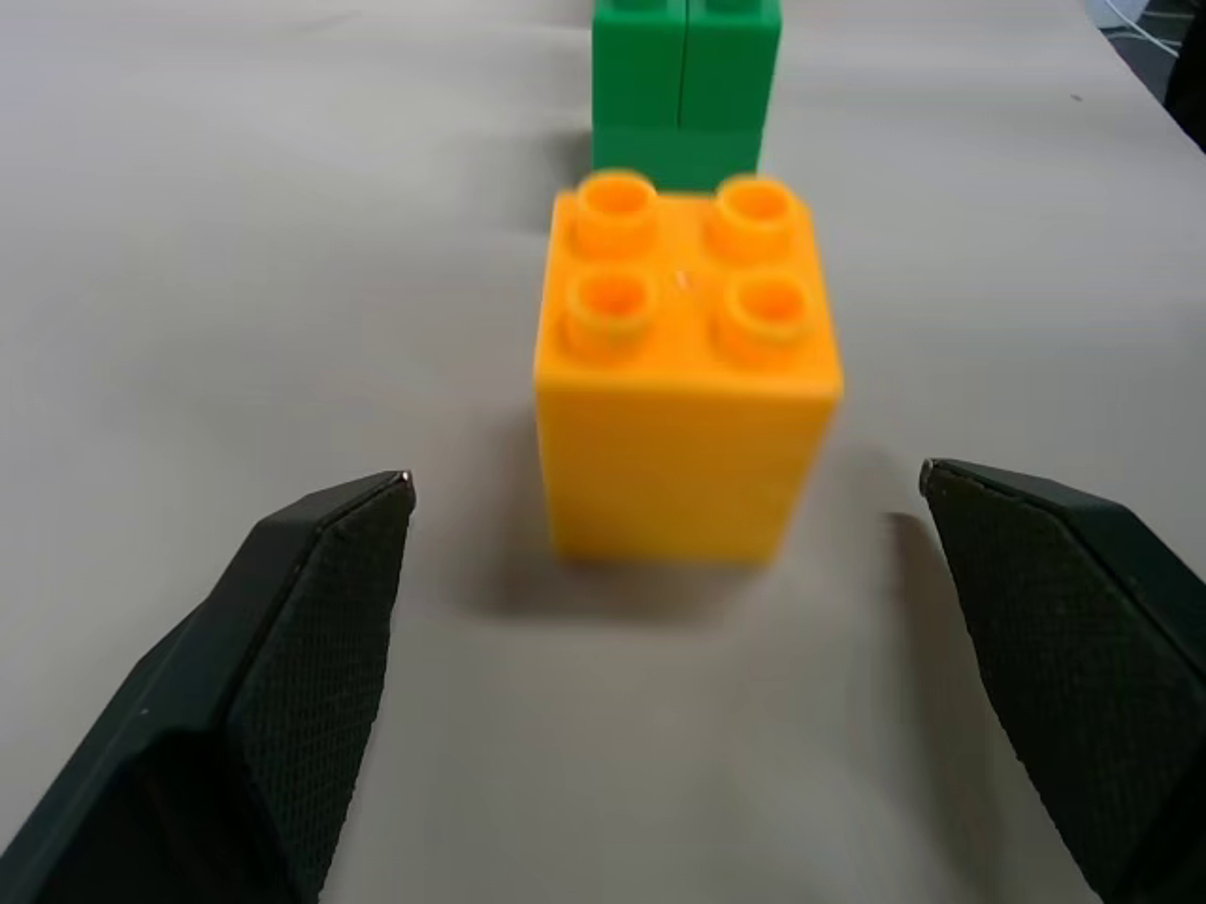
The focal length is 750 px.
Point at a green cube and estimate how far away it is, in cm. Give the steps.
Pixel: (730, 32)
Edges: (685, 60), (773, 68)
Size in the image = sqrt((773 - 685)^2 + (68 - 60)^2) = 88 px
Real size: about 1.5 cm
Depth = focal length * real size / size in the image = 750 * 1.5 / 88 = 12.8 cm
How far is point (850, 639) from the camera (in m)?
0.092
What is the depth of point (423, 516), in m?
0.100
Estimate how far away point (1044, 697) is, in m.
0.073
